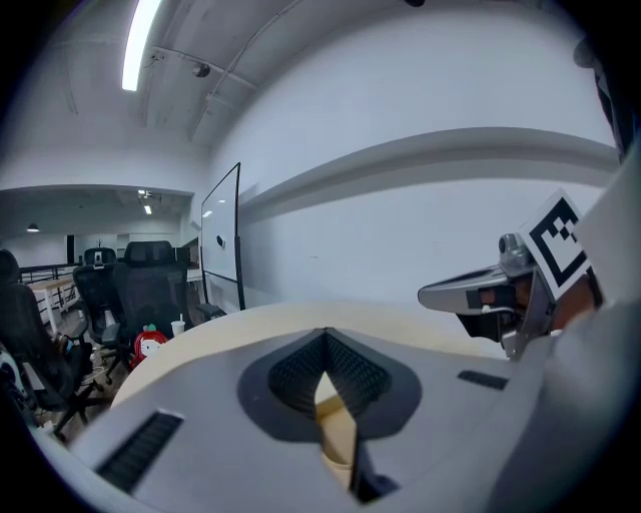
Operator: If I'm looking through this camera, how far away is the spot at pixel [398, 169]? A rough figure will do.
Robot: ~64 cm
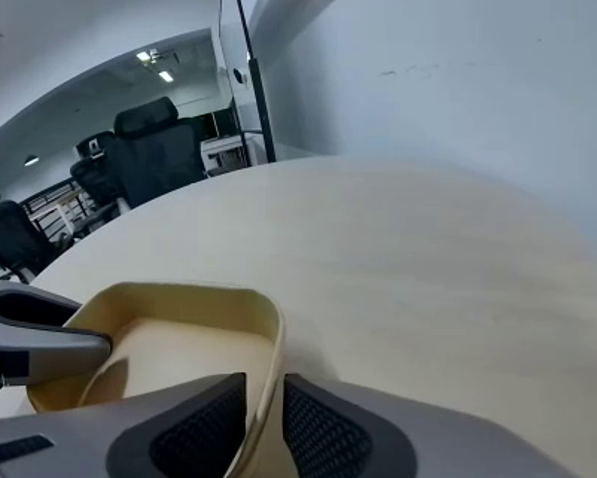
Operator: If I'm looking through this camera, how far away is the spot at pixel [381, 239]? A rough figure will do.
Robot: ~26 cm
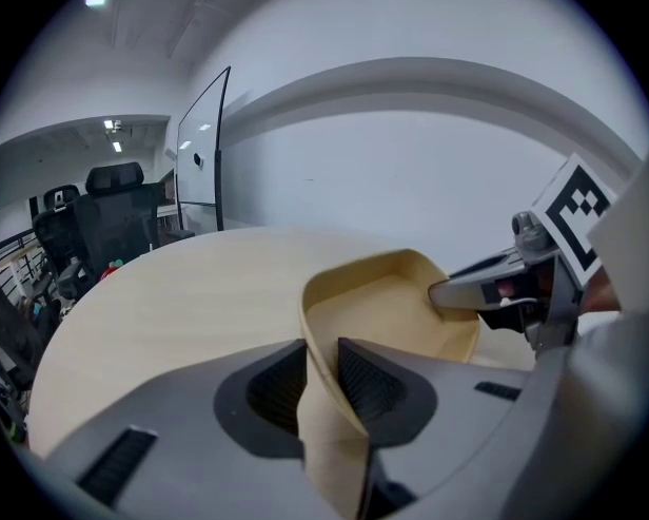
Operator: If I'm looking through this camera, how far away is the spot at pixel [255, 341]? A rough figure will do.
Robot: ~17 cm
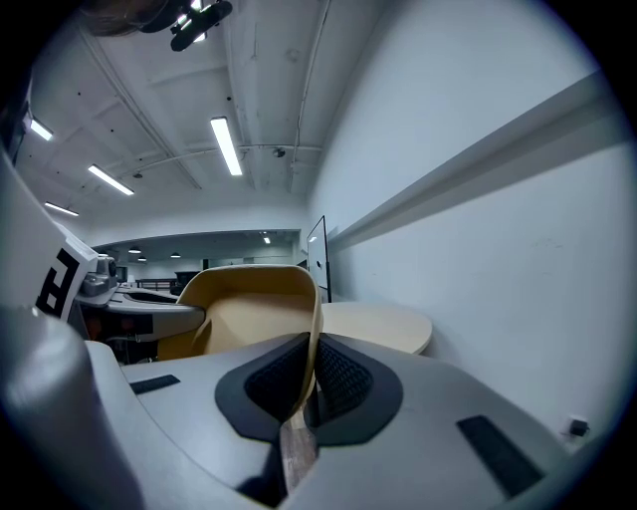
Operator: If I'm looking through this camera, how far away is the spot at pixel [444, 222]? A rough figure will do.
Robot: ~67 cm
